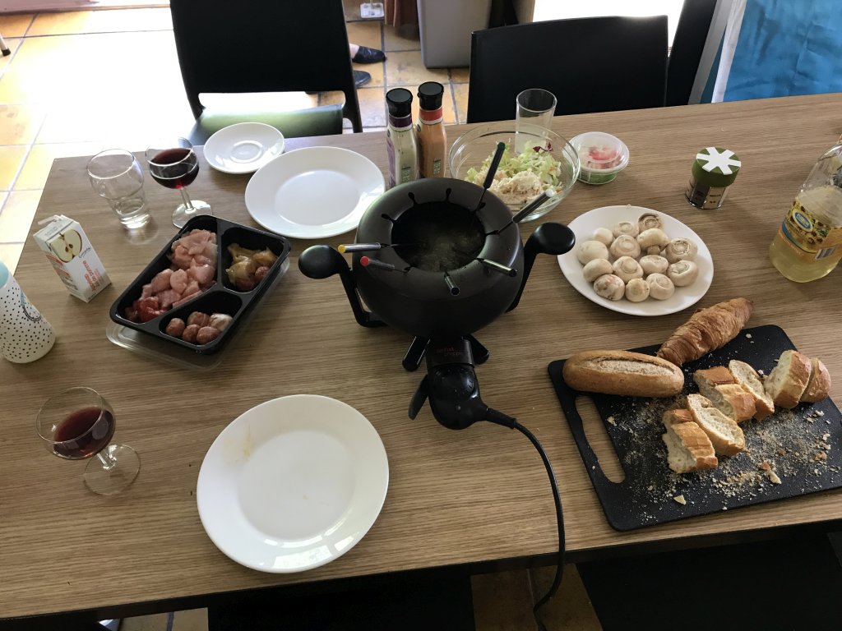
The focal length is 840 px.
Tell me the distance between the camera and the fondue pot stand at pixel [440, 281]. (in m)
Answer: 1.06
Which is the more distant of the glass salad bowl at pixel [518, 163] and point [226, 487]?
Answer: glass salad bowl at pixel [518, 163]
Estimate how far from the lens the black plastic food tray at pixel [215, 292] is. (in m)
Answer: 1.23
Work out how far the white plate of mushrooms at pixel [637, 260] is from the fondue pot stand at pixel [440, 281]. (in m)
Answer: 0.40
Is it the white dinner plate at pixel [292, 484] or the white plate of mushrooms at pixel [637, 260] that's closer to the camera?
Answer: white dinner plate
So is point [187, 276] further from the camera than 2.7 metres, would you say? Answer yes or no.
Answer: no
